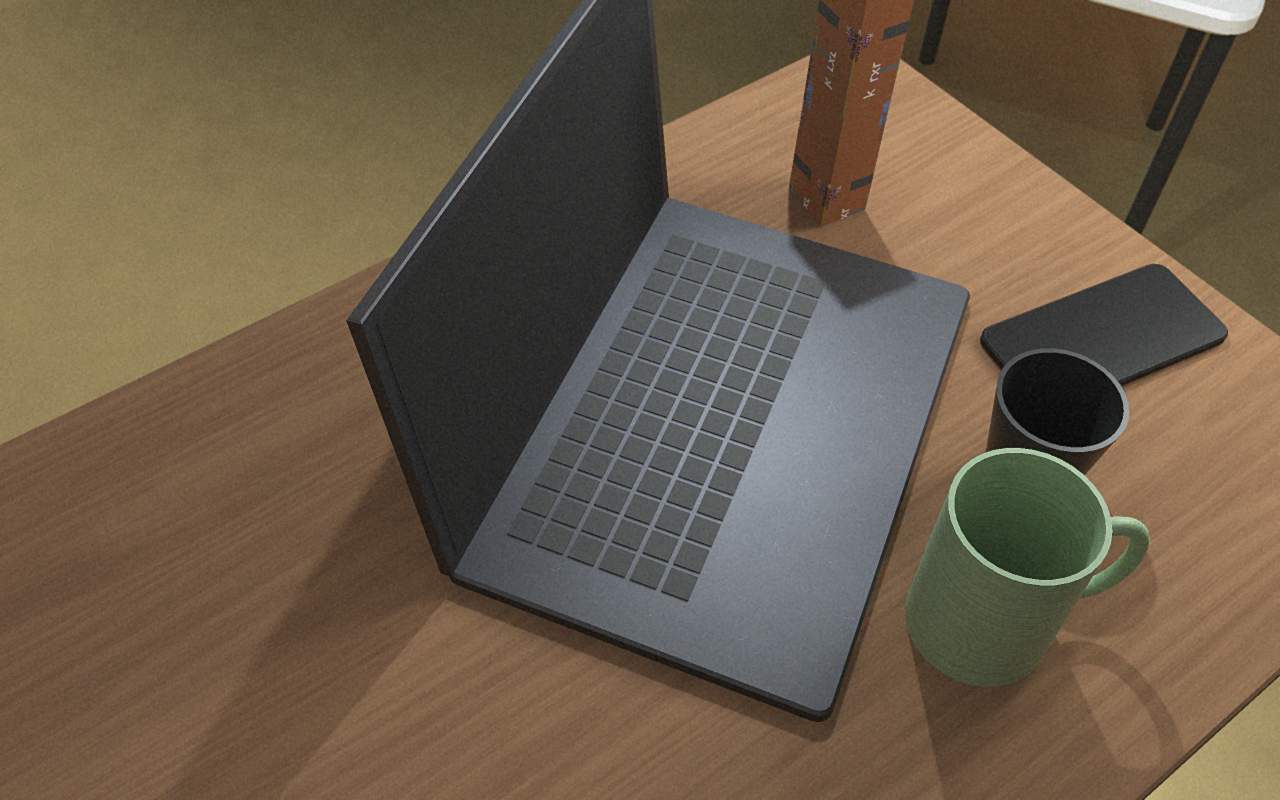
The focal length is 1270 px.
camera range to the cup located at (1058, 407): 30.0 inches
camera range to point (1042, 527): 27.0 inches
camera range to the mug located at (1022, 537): 27.7 inches
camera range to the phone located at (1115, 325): 33.2 inches
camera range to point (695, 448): 30.2 inches
